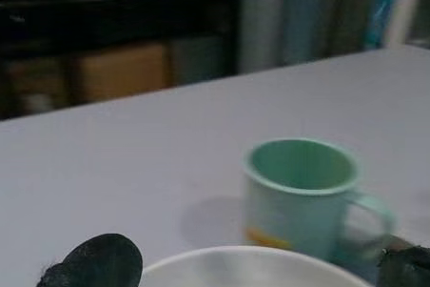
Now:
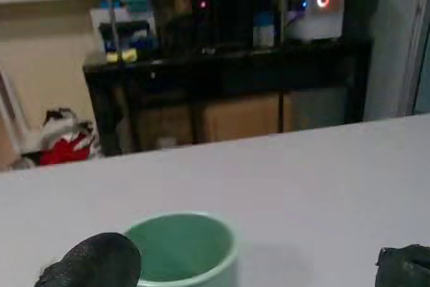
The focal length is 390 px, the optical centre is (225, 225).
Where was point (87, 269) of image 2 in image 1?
on the gripper
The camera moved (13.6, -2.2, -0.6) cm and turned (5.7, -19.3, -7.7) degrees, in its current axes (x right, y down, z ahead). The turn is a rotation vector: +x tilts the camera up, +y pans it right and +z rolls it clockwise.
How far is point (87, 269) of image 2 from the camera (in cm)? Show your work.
Match in image 1: it moves with the camera, so can't triangulate
Estimated depth ~ 7.5 cm
